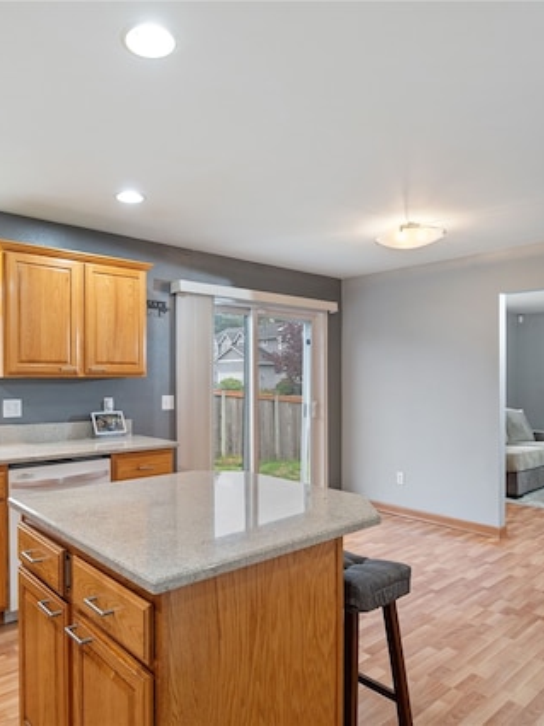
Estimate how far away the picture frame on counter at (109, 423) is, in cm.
370.1
